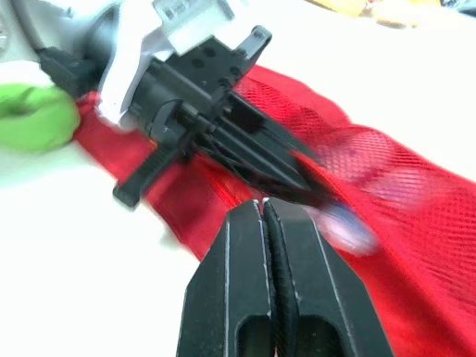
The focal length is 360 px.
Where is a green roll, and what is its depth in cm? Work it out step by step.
Location: (28, 118)
Opposite edges: (27, 83), (27, 153)
Size in pixels = 153 - 83 = 70 px
Physical size ≈ 4.9 cm
Depth = focal length * physical size / size in pixels = 360 * 4.9 / 70 = 25.2 cm
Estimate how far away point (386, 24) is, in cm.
52.8
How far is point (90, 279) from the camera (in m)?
0.191
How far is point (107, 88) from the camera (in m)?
0.167
